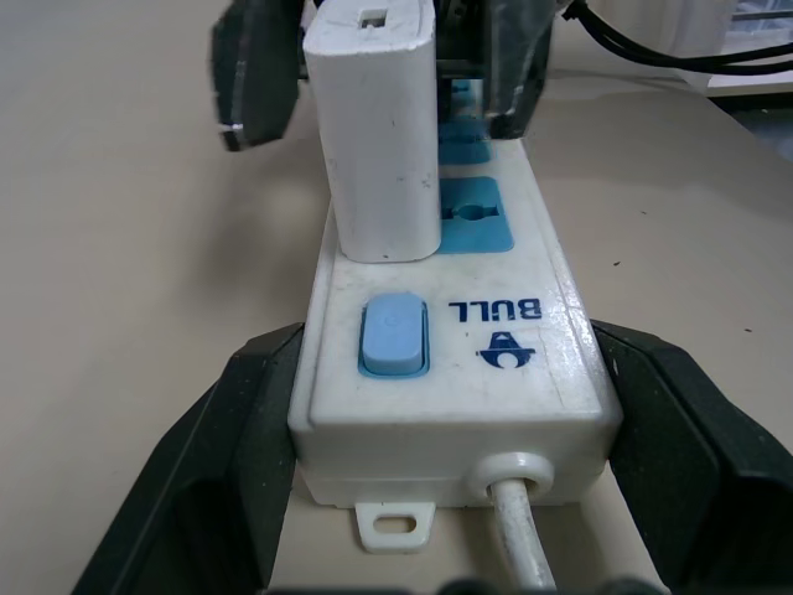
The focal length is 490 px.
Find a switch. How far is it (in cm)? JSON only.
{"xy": [392, 343], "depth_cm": 8.8}
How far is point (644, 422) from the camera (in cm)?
7.6
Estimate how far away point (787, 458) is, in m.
0.060
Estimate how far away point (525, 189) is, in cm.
12.9
